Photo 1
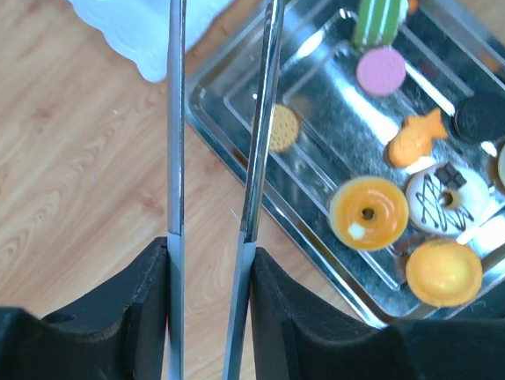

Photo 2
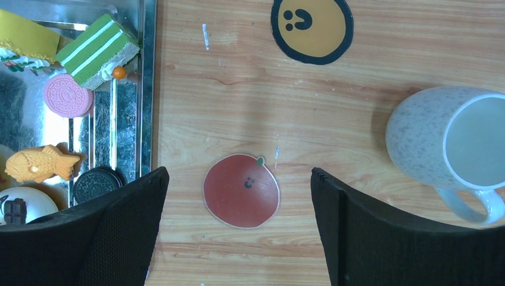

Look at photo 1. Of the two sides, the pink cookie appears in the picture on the right.
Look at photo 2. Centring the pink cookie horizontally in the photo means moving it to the right.
